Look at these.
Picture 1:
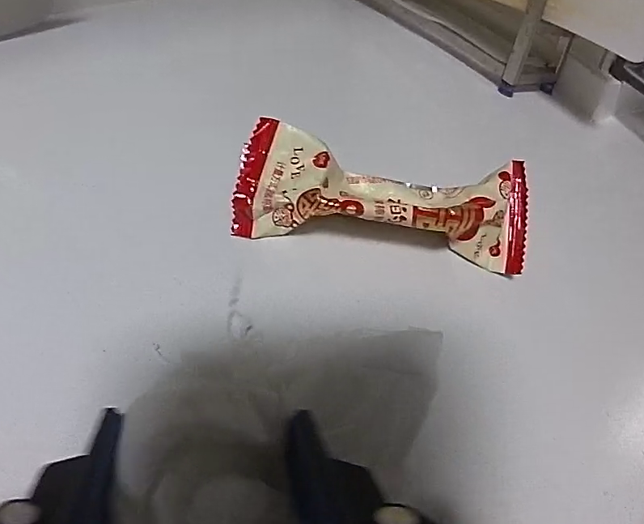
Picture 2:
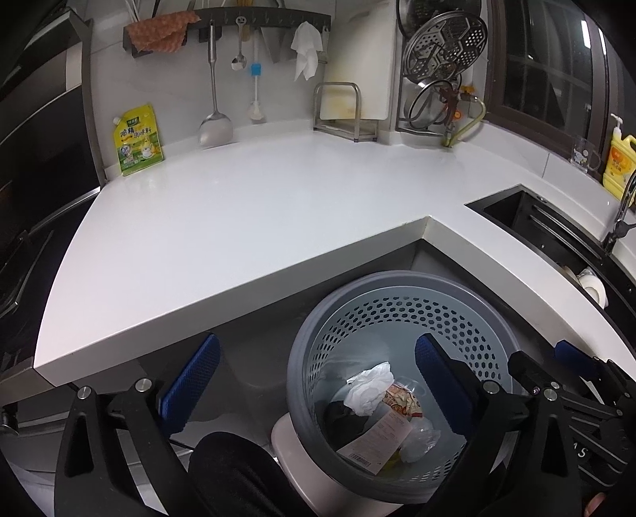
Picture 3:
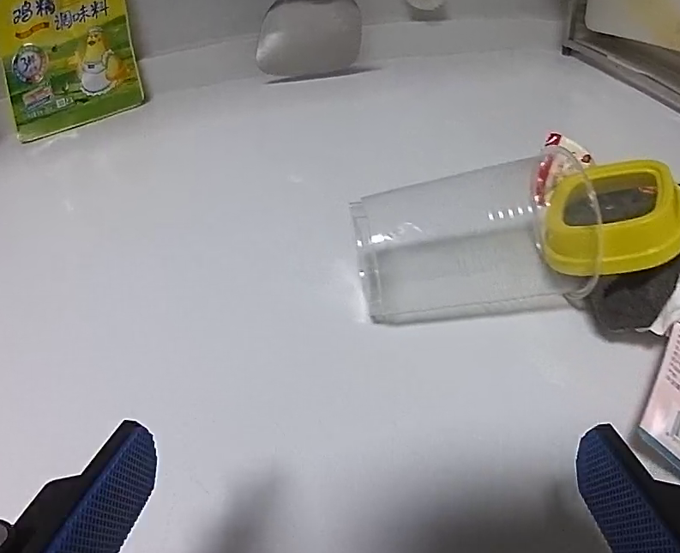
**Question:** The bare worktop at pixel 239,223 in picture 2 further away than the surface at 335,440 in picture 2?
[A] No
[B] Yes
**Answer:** A

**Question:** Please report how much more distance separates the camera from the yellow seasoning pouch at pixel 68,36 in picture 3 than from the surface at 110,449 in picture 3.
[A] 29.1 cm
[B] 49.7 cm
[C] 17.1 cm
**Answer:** A

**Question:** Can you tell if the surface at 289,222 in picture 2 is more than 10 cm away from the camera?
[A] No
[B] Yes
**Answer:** B

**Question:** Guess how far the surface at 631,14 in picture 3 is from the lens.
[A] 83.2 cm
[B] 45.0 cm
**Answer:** B

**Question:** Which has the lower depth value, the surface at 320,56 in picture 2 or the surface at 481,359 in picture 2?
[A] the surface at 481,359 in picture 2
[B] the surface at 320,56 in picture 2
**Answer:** A

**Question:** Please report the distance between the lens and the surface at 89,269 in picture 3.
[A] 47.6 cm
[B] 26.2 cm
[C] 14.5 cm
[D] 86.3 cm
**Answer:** B

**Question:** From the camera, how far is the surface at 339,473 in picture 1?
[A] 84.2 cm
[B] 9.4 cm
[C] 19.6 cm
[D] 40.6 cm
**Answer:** B

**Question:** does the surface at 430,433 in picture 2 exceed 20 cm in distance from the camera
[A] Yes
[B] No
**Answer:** A

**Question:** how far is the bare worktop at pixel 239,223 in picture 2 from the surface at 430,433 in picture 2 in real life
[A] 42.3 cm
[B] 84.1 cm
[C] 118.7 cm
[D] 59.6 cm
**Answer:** A

